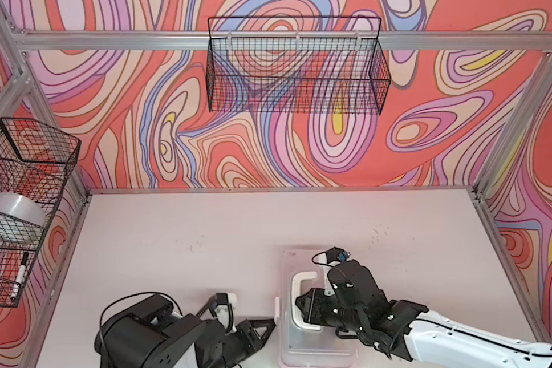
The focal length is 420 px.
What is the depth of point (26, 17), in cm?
89.2
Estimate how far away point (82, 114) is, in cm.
108.2
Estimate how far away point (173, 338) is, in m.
0.551
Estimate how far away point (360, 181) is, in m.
1.258
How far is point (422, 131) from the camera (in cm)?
114.7
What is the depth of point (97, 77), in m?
1.005
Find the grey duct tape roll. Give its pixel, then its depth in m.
(22, 207), 0.751 m
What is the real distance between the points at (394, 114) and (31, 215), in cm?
88.7
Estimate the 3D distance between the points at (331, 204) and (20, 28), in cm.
88.3
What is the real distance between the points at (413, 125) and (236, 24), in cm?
53.7
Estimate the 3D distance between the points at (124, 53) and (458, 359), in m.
0.921
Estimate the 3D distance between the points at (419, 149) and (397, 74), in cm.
25.5
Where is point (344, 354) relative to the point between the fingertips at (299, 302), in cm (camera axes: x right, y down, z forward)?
8.2, 8.9, -6.2
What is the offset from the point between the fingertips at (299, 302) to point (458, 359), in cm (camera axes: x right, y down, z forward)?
18.1, 1.8, -32.0
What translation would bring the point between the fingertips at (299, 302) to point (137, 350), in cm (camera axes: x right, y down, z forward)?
-23.1, 0.2, -33.6
